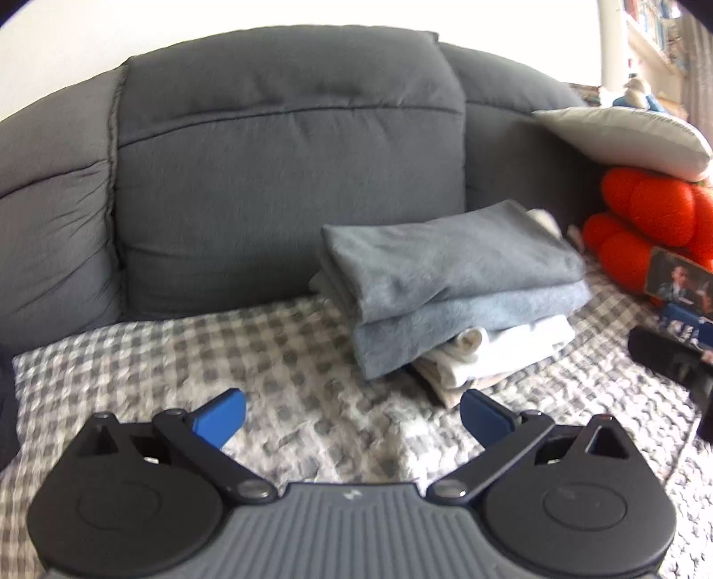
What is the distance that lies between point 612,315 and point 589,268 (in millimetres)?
162

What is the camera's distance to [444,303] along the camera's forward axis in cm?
25.8

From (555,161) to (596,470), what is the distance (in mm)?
706

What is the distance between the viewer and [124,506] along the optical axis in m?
0.046

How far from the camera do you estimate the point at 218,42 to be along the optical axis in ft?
1.218

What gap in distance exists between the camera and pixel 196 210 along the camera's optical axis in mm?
384

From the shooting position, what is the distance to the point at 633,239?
1.394 ft

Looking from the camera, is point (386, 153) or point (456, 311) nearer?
point (456, 311)

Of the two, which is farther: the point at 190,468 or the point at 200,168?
the point at 200,168

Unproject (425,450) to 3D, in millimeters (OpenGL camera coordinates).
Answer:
(61, -113, -254)

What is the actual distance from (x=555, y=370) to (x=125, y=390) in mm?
490

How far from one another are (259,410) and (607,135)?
69.3cm

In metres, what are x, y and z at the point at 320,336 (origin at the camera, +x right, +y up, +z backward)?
(-0.036, -0.027, -0.388)

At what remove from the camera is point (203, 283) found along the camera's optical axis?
0.401m

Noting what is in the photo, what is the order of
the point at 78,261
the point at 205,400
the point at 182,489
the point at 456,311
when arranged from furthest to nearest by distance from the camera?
1. the point at 78,261
2. the point at 205,400
3. the point at 456,311
4. the point at 182,489

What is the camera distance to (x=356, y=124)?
42.1 centimetres

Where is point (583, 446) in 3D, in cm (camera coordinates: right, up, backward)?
(6.0, -3.4, -6.5)

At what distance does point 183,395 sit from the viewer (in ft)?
0.994

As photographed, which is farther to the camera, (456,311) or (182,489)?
(456,311)

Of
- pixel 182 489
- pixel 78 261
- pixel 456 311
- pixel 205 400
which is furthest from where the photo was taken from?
pixel 78 261

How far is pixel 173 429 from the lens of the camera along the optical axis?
0.262ft

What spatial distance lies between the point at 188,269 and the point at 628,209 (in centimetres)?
72.7

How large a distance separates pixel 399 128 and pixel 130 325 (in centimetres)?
48.7
